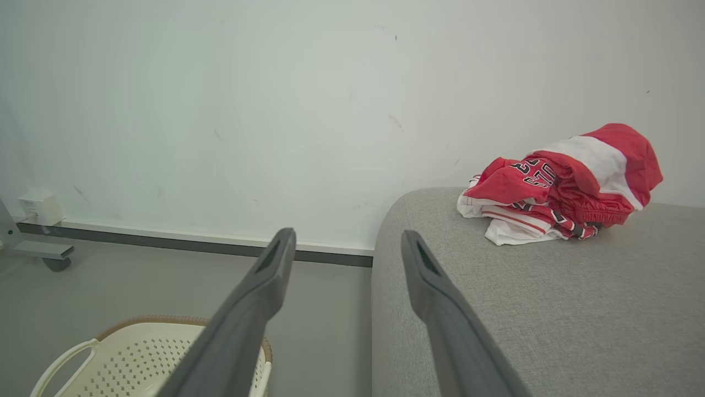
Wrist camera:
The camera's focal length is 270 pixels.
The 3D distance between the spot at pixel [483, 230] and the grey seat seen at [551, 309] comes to 13.9 cm.
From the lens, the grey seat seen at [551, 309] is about 24.9 cm away.
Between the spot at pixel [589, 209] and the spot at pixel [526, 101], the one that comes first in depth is the spot at pixel [589, 209].
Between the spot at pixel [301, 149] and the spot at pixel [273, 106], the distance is 11.3 cm.
